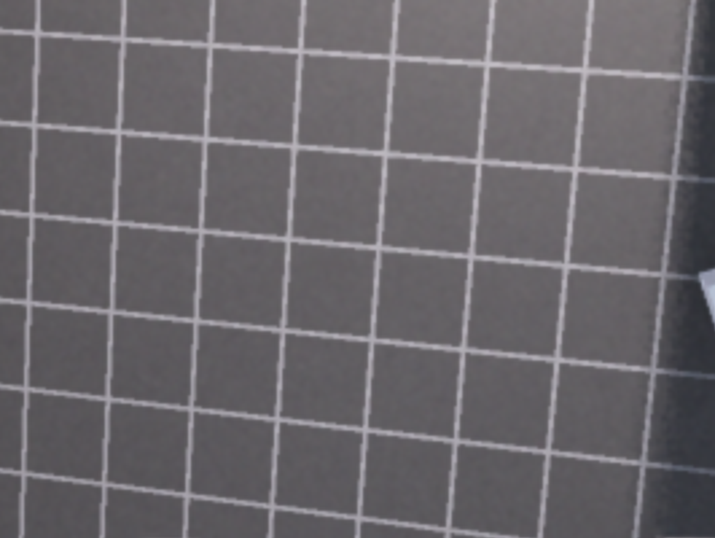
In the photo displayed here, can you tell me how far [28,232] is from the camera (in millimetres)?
319

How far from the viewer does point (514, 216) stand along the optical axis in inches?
11.27

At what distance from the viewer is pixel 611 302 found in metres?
0.282

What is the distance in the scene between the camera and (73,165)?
314 mm

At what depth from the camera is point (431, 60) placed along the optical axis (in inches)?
11.33

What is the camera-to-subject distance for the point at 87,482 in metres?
0.322
